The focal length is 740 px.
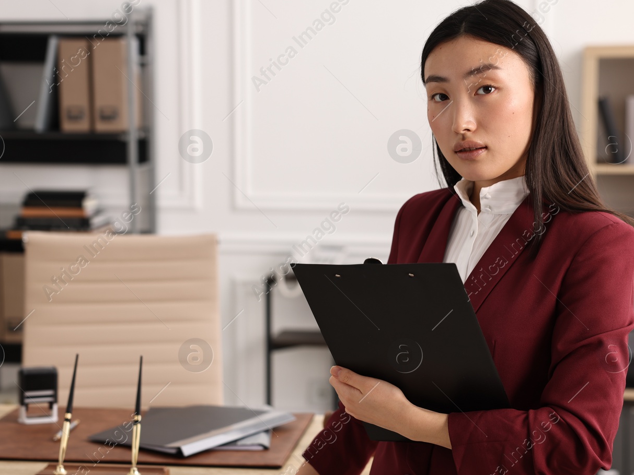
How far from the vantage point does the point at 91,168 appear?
3447 mm

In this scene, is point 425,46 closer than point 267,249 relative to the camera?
Yes

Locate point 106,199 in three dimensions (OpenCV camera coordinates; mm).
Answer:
(-974, -178, 3430)

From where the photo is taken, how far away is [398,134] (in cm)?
325

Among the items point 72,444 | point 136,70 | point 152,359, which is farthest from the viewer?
point 136,70

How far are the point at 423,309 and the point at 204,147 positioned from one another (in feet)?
8.29

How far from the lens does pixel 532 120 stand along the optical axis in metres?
1.08

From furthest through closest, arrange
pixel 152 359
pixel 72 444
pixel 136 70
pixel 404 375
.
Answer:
pixel 136 70 → pixel 152 359 → pixel 72 444 → pixel 404 375

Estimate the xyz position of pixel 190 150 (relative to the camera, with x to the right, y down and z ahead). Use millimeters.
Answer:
(-576, -399, 3385)

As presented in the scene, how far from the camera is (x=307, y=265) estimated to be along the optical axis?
100 cm

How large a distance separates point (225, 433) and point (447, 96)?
0.86 m

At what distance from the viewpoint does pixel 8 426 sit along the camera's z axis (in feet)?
5.48

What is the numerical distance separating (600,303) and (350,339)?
334 mm

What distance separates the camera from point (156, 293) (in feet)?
6.89

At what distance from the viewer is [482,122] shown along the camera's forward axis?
1.06 meters

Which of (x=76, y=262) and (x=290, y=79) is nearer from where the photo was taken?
(x=76, y=262)

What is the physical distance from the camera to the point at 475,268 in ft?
3.58

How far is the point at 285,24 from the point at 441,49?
2.29m

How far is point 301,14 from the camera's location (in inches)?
128

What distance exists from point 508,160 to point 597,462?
16.8 inches

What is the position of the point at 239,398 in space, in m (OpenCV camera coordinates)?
(-0.36, 0.75, 3.44)

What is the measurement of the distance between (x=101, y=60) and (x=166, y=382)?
5.36 feet
